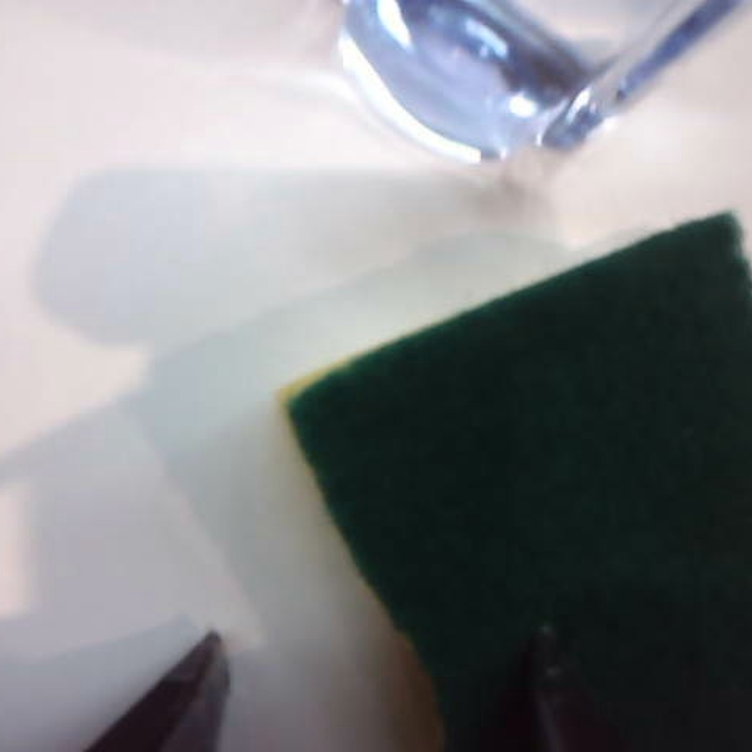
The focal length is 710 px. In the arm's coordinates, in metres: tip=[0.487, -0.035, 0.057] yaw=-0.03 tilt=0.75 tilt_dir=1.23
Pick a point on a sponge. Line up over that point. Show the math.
Sponge: pixel (589, 502)
Where the gripper would land: (355, 642)
Offset right in the image ≈ 0.031 m
Offset up in the image ≈ 0.022 m
Image right, in the arm's axes = (cos(yaw), sin(yaw)) = (cos(-0.03), sin(-0.03)) = (1.000, -0.030)
Image up, in the arm's axes = (-sin(yaw), cos(yaw)) = (0.030, 1.000)
Move = offset right × image right + offset up × image up = 0.031 × (1.000, -0.030) + 0.022 × (0.030, 1.000) = (0.032, 0.021) m
Goal = tip + move = (0.487, -0.035) + (0.032, 0.021) = (0.519, -0.014) m
Distance to move = √(0.032² + 0.021²) = 0.038 m
Lined up before moving (within 0.02 m)? 0.038 ≥ 0.02, so no
